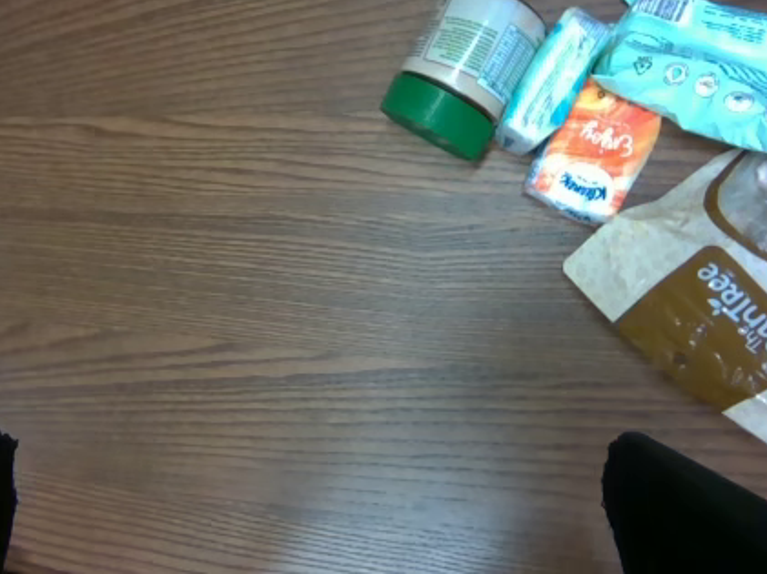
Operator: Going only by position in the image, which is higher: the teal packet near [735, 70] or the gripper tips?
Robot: In the image, the teal packet near [735, 70] appears higher than the gripper tips.
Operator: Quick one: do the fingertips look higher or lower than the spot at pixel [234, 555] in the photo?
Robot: The fingertips are higher in the photo.
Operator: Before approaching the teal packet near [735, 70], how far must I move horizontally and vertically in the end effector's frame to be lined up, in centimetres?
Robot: The gripper should go 21.3 centimetres to the right and 2.7 centimetres up.
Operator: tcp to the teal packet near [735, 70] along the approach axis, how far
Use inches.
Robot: It's 9.6 inches.
